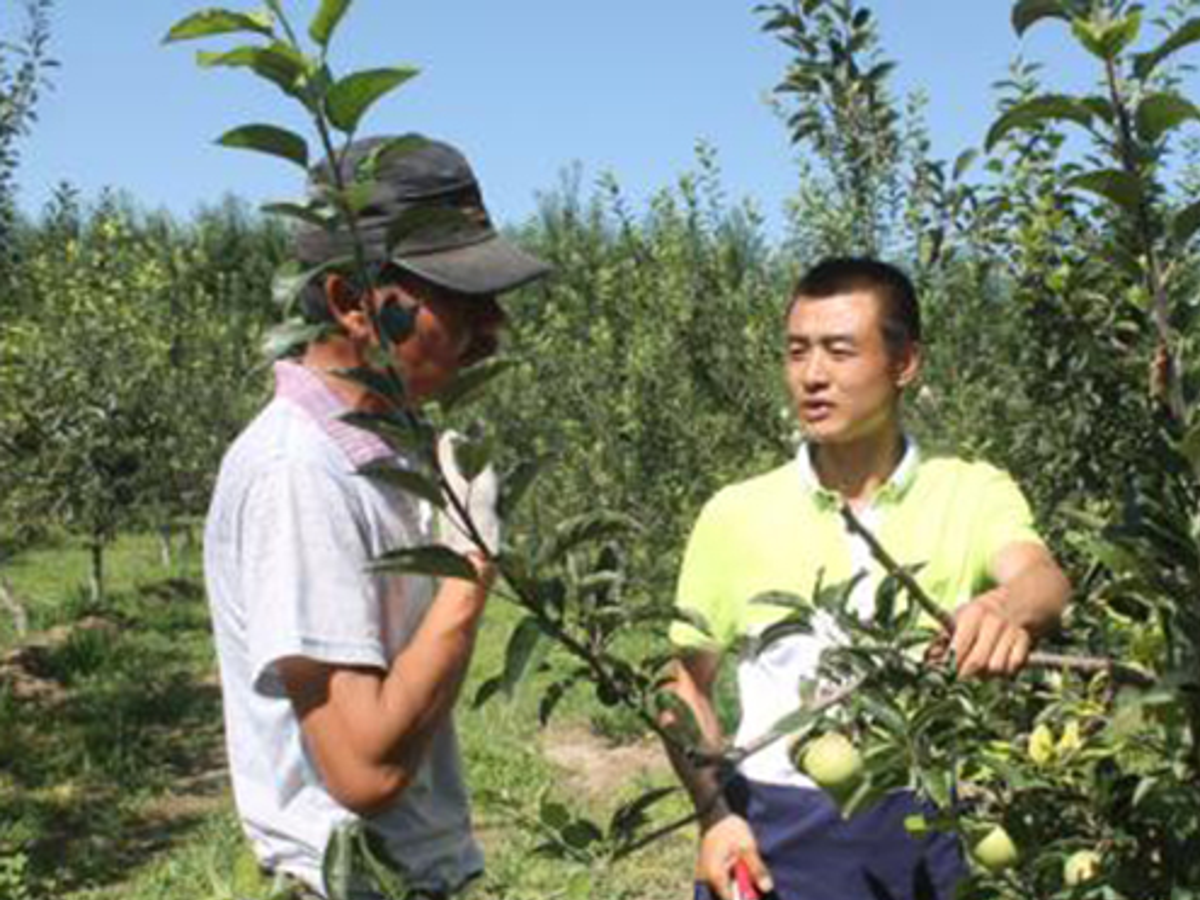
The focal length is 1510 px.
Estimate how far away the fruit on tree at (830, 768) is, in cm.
132.8
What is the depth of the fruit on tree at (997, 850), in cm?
135.5
